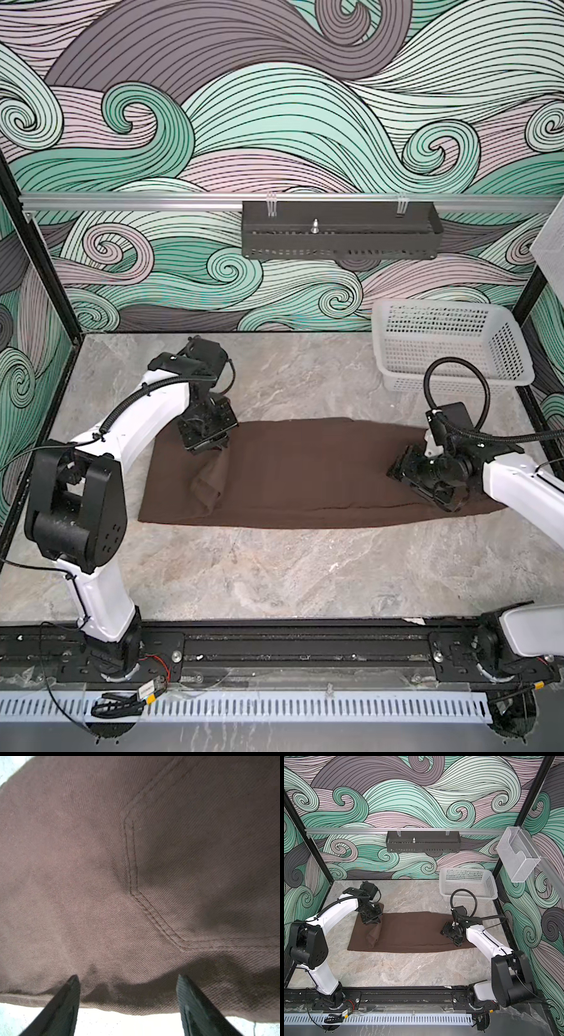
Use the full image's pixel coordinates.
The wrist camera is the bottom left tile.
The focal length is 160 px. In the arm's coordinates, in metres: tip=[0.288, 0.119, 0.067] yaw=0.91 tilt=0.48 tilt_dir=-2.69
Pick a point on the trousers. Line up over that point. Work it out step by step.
Trousers: pixel (67, 877)
Where the gripper would land: (149, 939)
Gap right in the picture: about -0.086 m
Gap up in the picture: about 0.047 m
Picture right, in the arm's axes = (cos(yaw), sin(yaw)) = (cos(0.91), sin(0.91)) = (0.614, 0.790)
Picture up, in the arm's axes = (-sin(yaw), cos(yaw)) = (-0.790, 0.614)
Move = gap right * picture right + gap up * picture up = -0.086 * (0.614, 0.790) + 0.047 * (-0.790, 0.614) = (-0.090, -0.039) m
New position = tip + move = (0.288, 0.119) + (-0.090, -0.039) = (0.198, 0.080) m
Length of the move = sqrt((-0.090)^2 + (-0.039)^2) = 0.098 m
Already lined up (within 0.02 m)? 0.098 >= 0.02, so no
